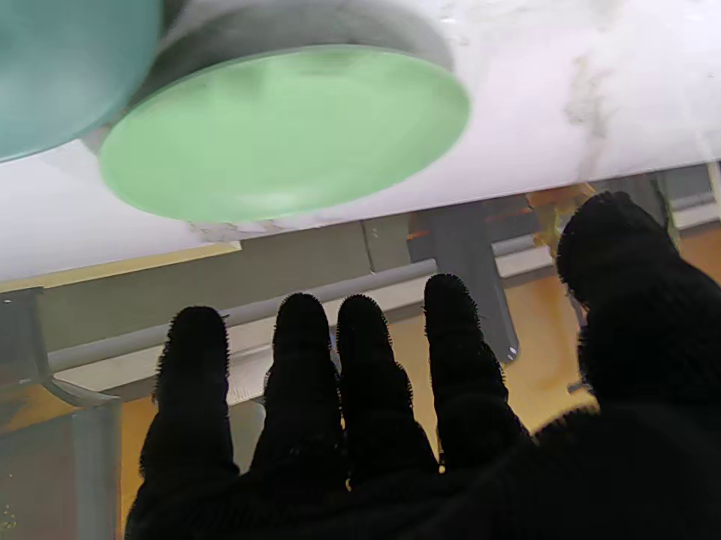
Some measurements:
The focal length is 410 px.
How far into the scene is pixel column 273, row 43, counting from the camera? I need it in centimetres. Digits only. 15.6
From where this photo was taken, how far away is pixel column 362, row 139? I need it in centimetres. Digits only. 25.2
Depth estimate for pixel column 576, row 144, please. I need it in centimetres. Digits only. 37.0
